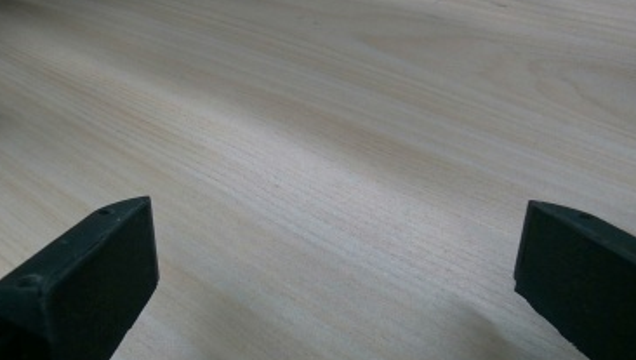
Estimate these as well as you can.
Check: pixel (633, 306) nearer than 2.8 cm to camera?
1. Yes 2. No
2.
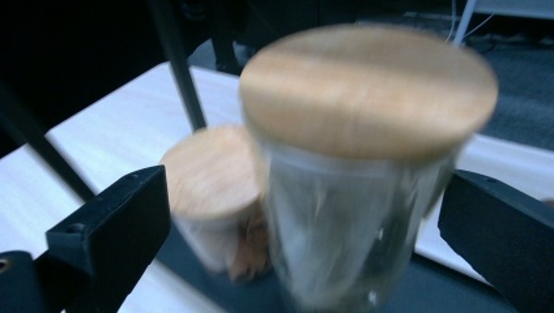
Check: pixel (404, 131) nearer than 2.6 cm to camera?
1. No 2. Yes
1.
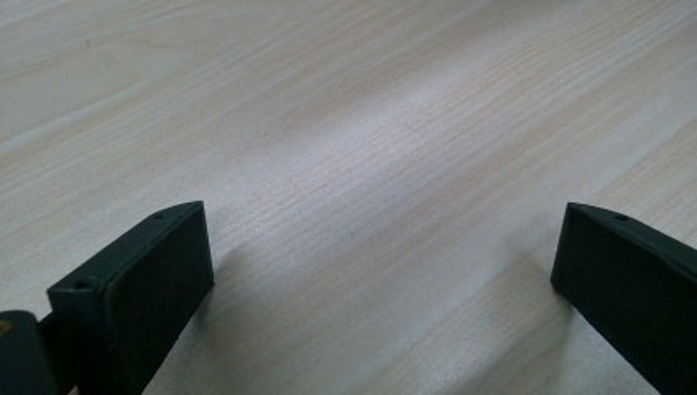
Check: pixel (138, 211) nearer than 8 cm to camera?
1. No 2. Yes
1.
